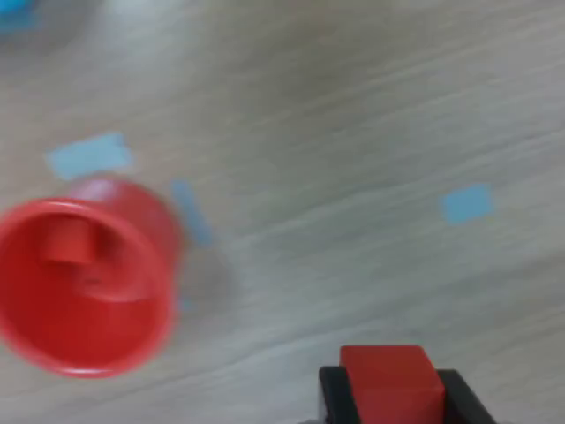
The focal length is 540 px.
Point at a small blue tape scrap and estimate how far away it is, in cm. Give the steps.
Pixel: (468, 203)
Edges: (443, 212), (491, 196)
Size in pixels = sqrt((491 - 443)^2 + (212 - 196)^2) = 51 px
Actual size ≈ 2.9 cm
Distance from the camera = focal length * actual size / size in pixels = 540 * 2.9 / 51 = 30.7 cm
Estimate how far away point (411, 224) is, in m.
0.33
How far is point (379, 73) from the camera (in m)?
0.30
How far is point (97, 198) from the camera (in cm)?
27.3
